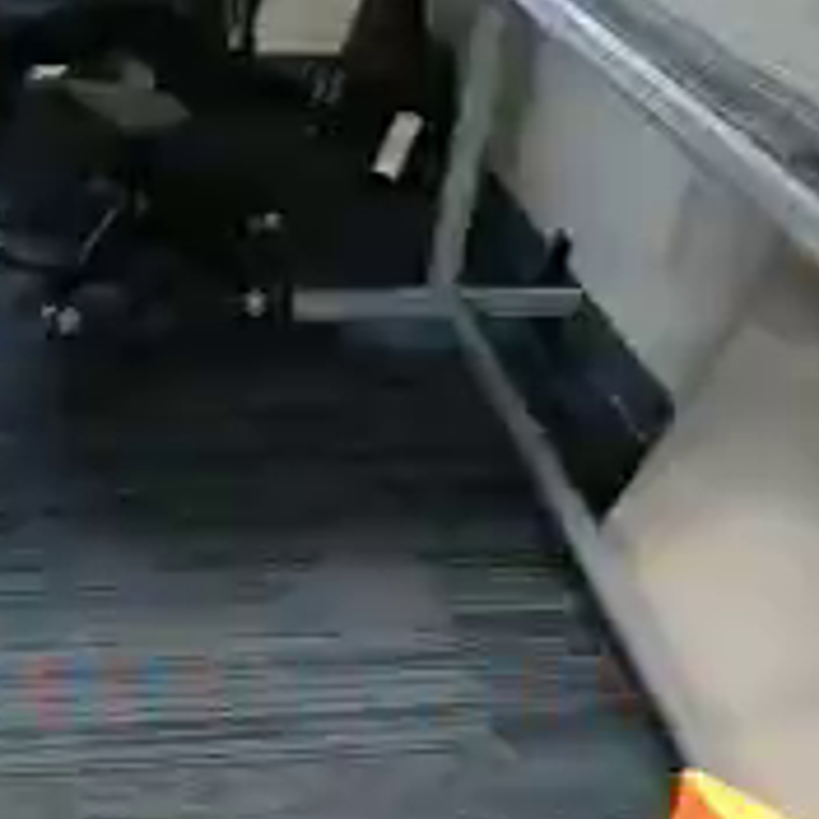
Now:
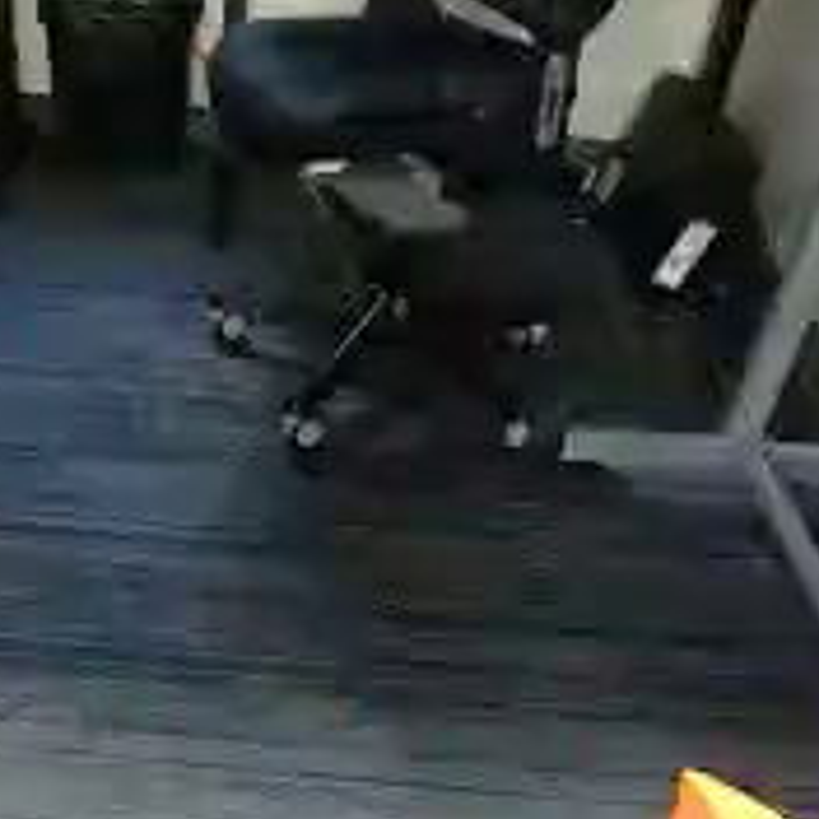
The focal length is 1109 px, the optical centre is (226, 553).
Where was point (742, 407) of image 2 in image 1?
[438, 261]
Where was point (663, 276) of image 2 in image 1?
[381, 166]
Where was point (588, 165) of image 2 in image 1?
[314, 76]
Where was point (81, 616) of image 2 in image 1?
out of view
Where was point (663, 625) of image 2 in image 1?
[382, 446]
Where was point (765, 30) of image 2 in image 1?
out of view
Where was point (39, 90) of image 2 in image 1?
out of view
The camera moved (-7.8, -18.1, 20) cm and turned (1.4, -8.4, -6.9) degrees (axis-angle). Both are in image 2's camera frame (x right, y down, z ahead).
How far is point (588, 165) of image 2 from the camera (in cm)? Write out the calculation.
Same point in image 1: (314, 76)
Lens distortion: small
With the camera's turn undone = (314, 76) rotated by (-1.4, 8.4, 6.9) degrees = (535, 120)
Shift in x = 535 - 588 = -53 px
Pixels from centre = 535 - 226 = 309 px
Depth = (focal length * move right - pixels from centre * move ahead) / shift = (1109 * (-7.8) - 309 * 20) / (-53) = (-8650.2 - 6180) / (-53) = -14830.2 / (-53) = 279.8 cm
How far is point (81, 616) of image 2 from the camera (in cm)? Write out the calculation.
Same point in image 1: out of view, so can't triangulate
Depth by eye: about 148.2 cm
